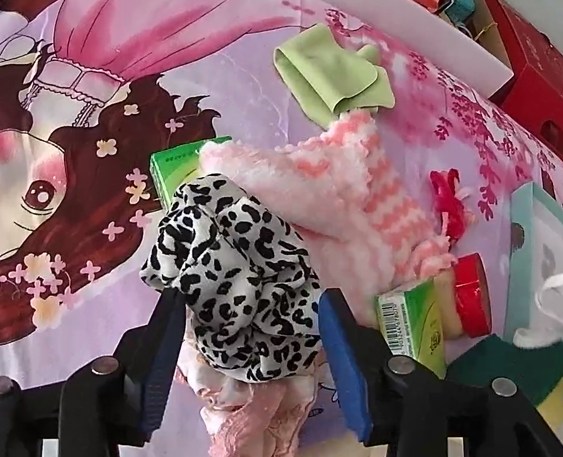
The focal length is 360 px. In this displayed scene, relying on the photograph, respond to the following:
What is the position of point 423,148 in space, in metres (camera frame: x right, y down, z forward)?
(0.117, -0.063, 0.274)

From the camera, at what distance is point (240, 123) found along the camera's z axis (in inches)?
8.60

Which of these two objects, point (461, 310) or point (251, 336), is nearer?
point (251, 336)

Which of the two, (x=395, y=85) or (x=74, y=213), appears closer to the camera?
(x=74, y=213)

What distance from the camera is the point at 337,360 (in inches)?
3.82

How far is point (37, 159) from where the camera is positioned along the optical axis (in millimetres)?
166

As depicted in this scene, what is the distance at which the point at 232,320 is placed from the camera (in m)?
0.122

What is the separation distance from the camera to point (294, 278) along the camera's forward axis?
0.439ft

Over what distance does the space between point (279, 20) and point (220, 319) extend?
0.836 ft

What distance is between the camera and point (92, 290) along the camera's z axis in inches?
6.14

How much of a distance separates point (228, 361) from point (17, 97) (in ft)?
0.649

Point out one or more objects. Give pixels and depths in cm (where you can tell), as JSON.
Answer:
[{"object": "fluffy pink-and-white towel", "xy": [344, 178], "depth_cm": 20.7}, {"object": "pink lace cloth", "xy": [256, 435]}, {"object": "black-and-white leopard-print cloth", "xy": [239, 271], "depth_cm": 12.3}, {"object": "green cloth", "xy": [333, 73], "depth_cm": 23.5}, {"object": "red-lidded jar", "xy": [471, 295], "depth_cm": 20.1}, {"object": "cartoon bedspread", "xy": [15, 153], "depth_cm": 16.1}]

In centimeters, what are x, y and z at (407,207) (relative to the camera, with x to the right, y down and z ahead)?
(8.8, -1.4, 24.3)

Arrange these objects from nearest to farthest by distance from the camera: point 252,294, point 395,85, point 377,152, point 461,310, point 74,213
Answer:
point 252,294 < point 74,213 < point 461,310 < point 377,152 < point 395,85

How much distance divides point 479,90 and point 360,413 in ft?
1.403

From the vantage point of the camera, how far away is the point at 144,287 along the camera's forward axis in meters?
0.165

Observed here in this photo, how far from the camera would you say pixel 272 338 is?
5.16 inches

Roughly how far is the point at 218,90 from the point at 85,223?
0.121 metres
